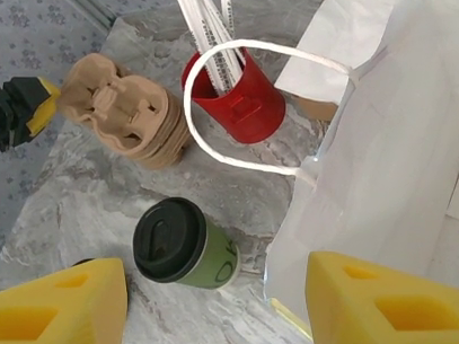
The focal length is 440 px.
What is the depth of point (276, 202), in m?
0.54
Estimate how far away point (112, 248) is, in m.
0.65
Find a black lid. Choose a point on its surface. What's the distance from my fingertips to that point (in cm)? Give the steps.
Where the fingertips would meet: at (215, 274), depth ≈ 9.3 cm
Black lid: at (169, 236), depth ≈ 44.9 cm
Ahead = object depth − fingertip depth = 44.9 − 9.3 = 35.6 cm
Right of the fingertips ≈ -4.2 cm
Down from the fingertips ≈ 9.6 cm
Distance = √(ahead² + right² + down²) = √(35.6² + (-4.2)² + 9.6²) = 37.1 cm
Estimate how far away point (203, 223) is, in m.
0.45
